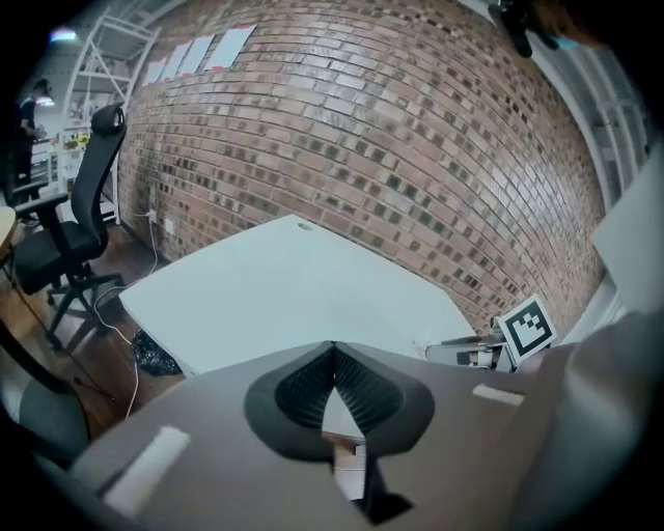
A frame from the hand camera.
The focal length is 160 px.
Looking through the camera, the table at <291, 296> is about 24.2 centimetres away.
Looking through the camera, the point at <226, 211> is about 66.2 centimetres away.
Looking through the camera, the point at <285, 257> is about 32.9 centimetres away.
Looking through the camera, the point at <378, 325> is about 27.1 centimetres away.
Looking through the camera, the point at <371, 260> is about 55.2 centimetres away.
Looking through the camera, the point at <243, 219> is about 66.9 centimetres away.
